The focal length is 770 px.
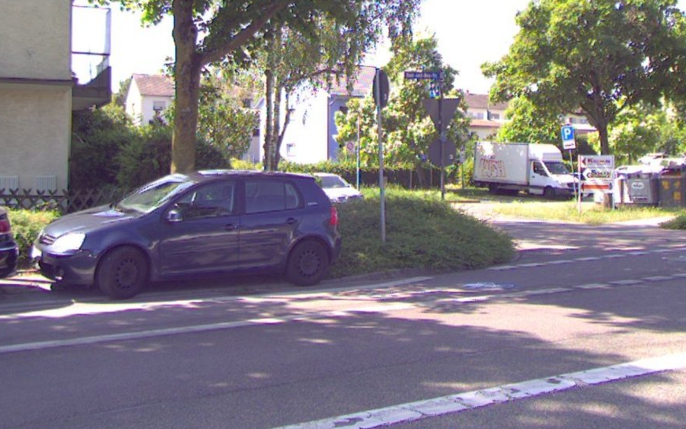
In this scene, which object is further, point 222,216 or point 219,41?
point 219,41

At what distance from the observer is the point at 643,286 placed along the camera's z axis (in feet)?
32.0

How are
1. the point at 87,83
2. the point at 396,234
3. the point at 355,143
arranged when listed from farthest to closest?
the point at 355,143, the point at 87,83, the point at 396,234

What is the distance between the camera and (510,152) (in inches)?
1850

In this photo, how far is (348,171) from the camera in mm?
50902

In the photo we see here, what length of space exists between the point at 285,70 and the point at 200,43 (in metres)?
9.25

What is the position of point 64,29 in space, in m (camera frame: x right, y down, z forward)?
(-6.71, -4.27, 17.96)

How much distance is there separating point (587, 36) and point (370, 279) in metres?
18.4

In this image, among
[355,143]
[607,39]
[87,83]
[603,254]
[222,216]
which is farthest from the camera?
[355,143]

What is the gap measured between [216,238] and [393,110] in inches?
1369

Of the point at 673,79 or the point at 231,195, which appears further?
the point at 673,79

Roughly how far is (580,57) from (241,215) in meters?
22.1

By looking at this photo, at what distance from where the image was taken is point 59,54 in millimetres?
17704

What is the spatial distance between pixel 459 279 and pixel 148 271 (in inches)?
160

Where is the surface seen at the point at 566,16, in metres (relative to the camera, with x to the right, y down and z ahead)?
(7.39, -6.34, 25.79)

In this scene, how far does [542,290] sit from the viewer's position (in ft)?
30.6

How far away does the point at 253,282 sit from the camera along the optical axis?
10320 millimetres

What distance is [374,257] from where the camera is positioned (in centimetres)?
1176

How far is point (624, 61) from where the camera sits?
97.8 ft

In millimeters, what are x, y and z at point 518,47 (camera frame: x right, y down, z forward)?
(6344, -5856, 28340)

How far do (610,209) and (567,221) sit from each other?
3.98m

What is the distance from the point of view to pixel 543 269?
11519 millimetres

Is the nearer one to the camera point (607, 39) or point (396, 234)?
point (396, 234)
